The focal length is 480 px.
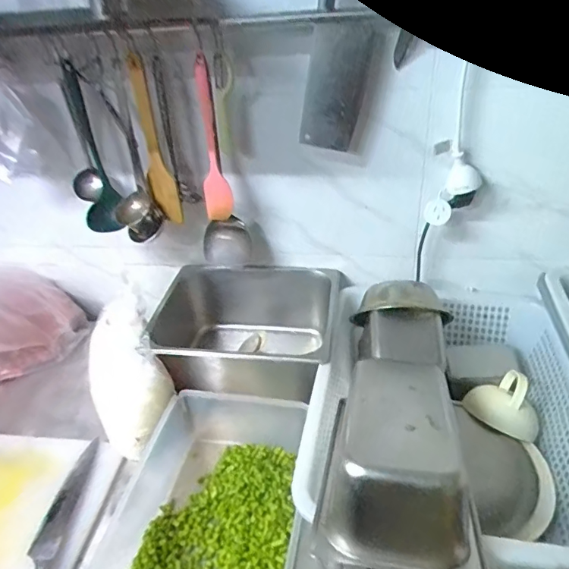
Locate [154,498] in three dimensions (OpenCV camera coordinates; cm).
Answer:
(-20.9, 34.4, 77.6)

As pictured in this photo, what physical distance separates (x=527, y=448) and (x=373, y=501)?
37.5 cm

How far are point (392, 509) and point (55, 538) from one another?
19.73 inches

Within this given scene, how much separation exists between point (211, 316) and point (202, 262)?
130 millimetres

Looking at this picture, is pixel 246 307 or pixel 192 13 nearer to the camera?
pixel 192 13

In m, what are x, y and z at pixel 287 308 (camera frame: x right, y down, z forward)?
(0.006, 0.051, 1.042)

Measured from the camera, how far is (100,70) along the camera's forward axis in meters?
0.78

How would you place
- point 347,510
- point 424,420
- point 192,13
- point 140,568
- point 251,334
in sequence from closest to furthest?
point 347,510 → point 424,420 → point 140,568 → point 192,13 → point 251,334

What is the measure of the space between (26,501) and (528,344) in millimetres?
880

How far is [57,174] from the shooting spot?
3.155 ft

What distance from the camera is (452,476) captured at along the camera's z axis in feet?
1.54

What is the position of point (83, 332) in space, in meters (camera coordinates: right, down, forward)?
(-0.438, 0.105, 1.056)

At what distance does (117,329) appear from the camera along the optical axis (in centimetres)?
89.1

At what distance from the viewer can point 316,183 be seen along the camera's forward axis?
0.89 meters

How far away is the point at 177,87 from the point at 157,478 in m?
0.65

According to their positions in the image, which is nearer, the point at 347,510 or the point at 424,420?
the point at 347,510

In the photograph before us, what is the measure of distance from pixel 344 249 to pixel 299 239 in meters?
0.10

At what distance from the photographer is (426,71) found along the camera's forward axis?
75.5cm

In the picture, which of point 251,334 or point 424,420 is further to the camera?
point 251,334

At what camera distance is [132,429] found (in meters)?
0.78

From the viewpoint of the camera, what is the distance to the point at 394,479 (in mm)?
469

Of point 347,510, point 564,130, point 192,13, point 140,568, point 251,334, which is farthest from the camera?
point 251,334

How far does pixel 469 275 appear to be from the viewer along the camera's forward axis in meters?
0.94
